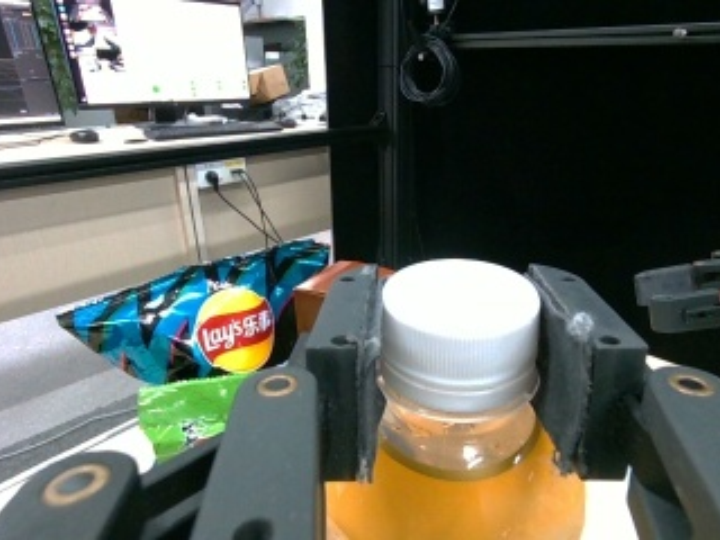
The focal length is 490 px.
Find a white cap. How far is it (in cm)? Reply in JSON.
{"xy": [462, 304], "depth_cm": 8.2}
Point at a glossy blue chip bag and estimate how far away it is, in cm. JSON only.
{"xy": [196, 325], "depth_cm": 30.6}
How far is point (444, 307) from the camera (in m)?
0.08
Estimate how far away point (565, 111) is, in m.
1.20
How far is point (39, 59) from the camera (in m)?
1.47
